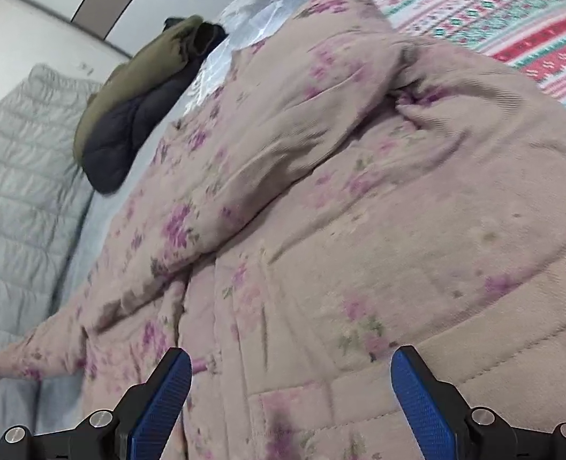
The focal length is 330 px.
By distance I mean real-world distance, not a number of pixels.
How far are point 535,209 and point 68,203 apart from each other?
1198 mm

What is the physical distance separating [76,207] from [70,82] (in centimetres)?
80.6

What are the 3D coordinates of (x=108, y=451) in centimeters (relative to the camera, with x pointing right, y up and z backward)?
(-4.3, -5.2, -5.8)

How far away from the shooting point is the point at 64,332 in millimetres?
453

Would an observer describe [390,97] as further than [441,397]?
Yes

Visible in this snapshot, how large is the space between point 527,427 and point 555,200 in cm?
8.6

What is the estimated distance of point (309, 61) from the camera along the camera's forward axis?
0.219 meters

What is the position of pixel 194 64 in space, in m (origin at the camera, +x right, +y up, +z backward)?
(-0.224, 0.422, -0.733)

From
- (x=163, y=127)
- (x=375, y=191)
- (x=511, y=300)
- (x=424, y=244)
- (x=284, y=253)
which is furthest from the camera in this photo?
(x=163, y=127)

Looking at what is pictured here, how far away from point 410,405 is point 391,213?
0.093 metres

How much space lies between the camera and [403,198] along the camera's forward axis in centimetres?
15.3

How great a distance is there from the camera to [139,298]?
1.022 ft

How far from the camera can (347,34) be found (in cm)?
21.0

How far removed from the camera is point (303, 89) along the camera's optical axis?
0.702 ft

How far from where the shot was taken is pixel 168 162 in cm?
47.6

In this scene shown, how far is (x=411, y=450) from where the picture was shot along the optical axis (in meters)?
0.100

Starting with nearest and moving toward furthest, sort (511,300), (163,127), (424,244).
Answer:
(511,300)
(424,244)
(163,127)

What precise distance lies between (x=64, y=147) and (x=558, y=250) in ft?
4.591

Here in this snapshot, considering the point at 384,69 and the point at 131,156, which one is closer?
the point at 384,69

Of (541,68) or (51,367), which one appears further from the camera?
(51,367)

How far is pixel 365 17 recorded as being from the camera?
22.2cm

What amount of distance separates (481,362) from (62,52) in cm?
226.9

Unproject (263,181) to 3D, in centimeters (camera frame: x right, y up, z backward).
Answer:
(-1.3, 3.4, -22.6)
